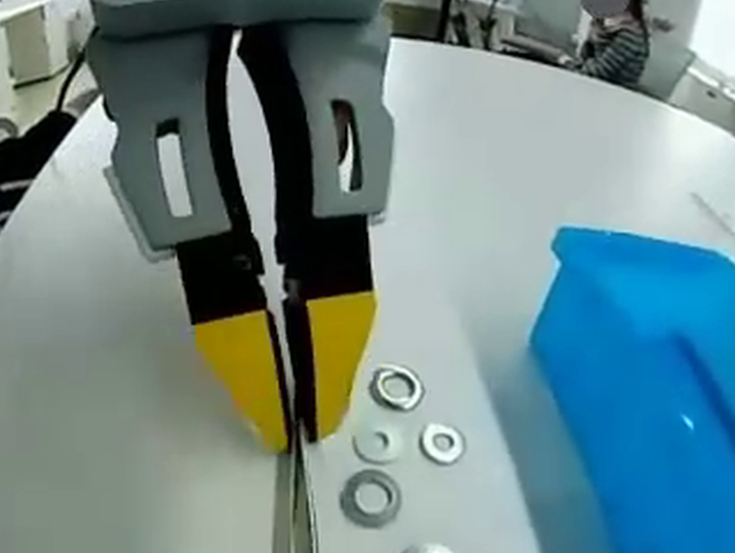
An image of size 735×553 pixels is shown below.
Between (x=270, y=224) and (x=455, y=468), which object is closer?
(x=455, y=468)

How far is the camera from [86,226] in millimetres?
231

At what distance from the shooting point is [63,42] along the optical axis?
329.2 cm

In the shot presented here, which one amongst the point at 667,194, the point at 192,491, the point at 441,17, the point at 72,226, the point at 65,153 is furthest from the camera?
the point at 441,17

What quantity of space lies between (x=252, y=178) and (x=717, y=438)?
11.04 inches

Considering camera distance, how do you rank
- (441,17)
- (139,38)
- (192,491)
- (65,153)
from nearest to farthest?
(139,38)
(192,491)
(65,153)
(441,17)

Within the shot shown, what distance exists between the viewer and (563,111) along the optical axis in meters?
0.516

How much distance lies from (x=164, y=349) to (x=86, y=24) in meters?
4.667

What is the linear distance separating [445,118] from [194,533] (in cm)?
37.8

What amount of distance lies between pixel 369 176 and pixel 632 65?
212.4cm

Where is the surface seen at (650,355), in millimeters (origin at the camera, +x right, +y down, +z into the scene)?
(84, 18, 125)

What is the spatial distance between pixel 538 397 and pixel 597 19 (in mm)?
2243

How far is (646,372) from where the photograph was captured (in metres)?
0.127

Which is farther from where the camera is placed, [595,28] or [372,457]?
[595,28]

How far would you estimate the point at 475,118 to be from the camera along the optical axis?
1.390 feet

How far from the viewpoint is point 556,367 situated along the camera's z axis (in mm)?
176

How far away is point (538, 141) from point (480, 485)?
0.342 metres

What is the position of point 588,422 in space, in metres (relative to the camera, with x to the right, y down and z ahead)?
(0.080, 0.047, 0.154)

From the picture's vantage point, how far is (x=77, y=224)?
0.232 metres

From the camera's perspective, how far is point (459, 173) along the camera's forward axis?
1.044 ft

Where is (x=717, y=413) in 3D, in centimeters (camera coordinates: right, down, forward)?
(16.9, 5.2, 18.2)

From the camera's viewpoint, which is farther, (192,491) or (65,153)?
(65,153)

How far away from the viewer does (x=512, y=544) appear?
0.128 meters
